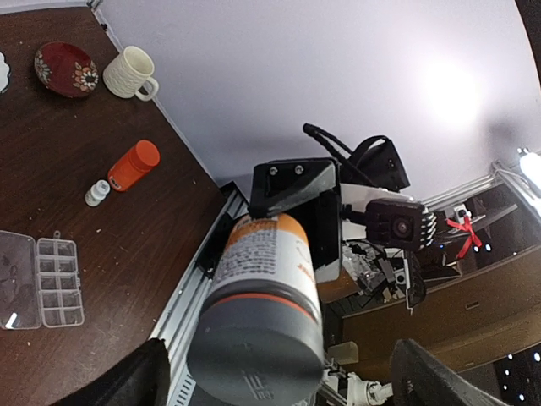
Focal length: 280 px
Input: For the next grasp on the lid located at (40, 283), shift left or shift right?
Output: Left
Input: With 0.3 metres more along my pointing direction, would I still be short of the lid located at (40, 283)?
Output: Nope
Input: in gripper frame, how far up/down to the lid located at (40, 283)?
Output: 0.129 metres down
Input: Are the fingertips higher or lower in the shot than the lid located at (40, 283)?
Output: Lower
